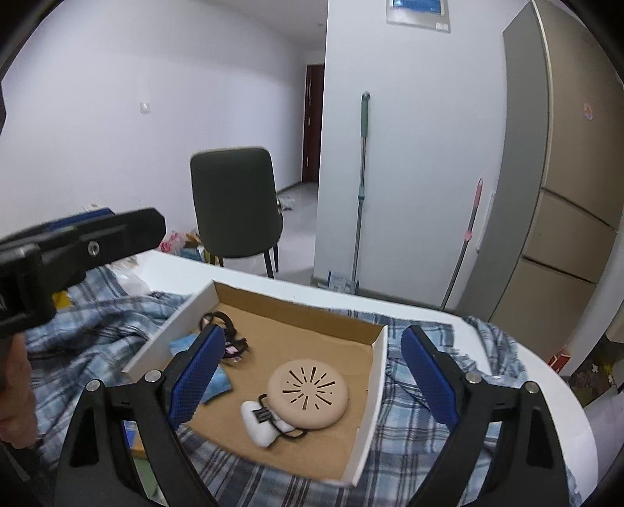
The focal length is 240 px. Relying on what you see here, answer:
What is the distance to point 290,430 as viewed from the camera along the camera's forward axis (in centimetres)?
18.0

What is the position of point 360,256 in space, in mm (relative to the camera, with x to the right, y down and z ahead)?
(294, -23, 1405)

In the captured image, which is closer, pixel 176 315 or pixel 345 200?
pixel 176 315

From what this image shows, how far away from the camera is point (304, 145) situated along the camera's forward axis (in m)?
3.790

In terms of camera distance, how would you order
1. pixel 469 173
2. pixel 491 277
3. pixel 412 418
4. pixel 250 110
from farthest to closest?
1. pixel 250 110
2. pixel 469 173
3. pixel 491 277
4. pixel 412 418

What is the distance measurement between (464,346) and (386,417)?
17.0 centimetres

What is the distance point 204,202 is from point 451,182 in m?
1.178

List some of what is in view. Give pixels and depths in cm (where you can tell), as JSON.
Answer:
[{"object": "blue plaid cloth", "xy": [98, 332]}, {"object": "mop", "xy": [361, 187], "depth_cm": 119.3}, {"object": "blue tissue pack", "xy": [217, 384], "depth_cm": 20.4}, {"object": "shallow cardboard box", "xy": [371, 374]}, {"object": "dark chair", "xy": [234, 203], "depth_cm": 97.4}, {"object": "fridge", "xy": [566, 176]}]

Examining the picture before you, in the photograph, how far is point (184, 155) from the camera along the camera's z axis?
1.730m

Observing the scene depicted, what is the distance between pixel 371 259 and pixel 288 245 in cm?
103.1

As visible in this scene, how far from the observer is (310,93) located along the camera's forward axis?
328.5 centimetres

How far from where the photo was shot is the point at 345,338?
28.9 centimetres

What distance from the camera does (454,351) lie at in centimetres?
26.9

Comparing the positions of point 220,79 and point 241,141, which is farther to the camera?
point 241,141

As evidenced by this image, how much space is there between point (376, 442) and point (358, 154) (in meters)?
1.215

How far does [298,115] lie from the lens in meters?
3.411

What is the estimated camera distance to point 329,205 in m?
1.332

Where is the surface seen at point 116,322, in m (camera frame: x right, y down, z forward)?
(-0.261, 0.083, 0.235)
